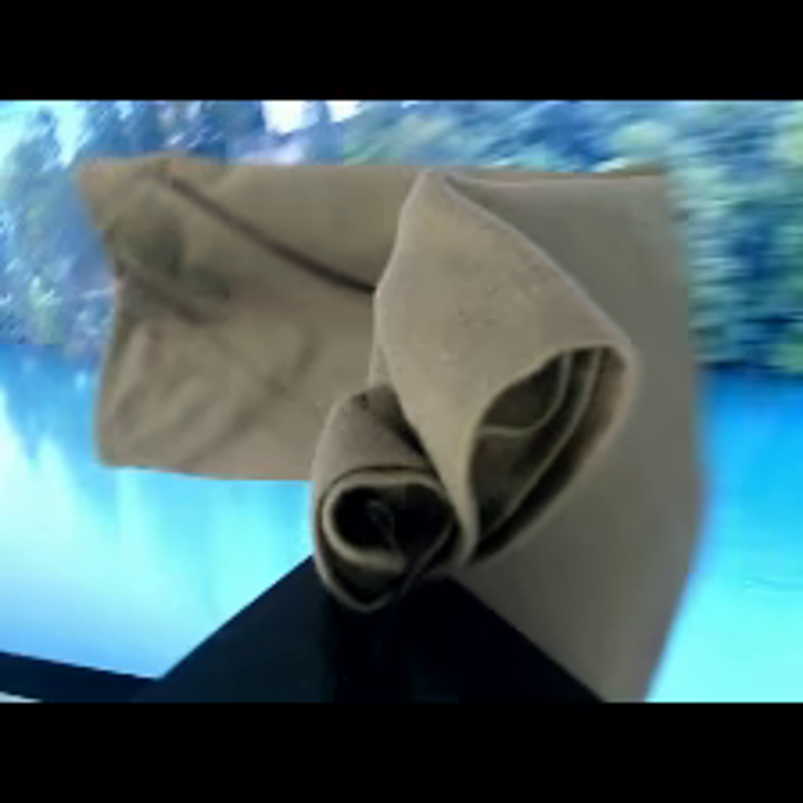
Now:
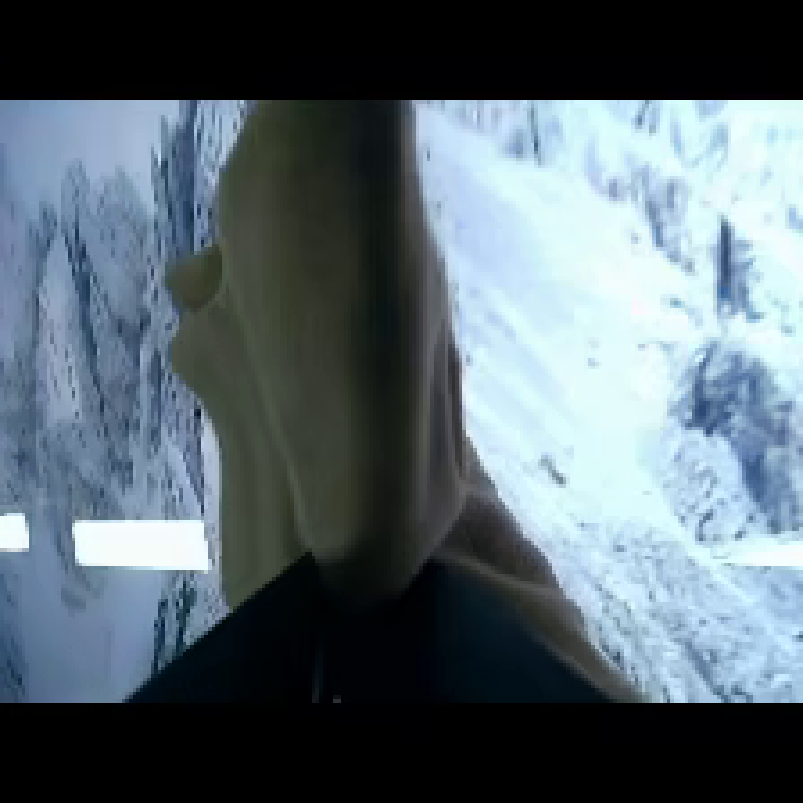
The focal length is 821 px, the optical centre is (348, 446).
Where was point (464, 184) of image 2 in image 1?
out of view
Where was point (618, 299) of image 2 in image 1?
out of view
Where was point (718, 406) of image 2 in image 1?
out of view
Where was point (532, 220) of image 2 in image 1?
out of view
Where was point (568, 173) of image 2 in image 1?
out of view
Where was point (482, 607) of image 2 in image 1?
on the gripper
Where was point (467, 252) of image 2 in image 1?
out of view
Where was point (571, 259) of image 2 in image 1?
out of view
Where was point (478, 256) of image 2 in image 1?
out of view
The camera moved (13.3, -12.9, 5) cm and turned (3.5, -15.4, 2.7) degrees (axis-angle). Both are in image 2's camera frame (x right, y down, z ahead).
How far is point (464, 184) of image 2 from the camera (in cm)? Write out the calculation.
In image 1: out of view, so can't triangulate
Depth by eye ≈ 32.2 cm
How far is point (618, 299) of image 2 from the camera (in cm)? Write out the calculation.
In image 1: out of view, so can't triangulate
Depth by eye ≈ 28.7 cm
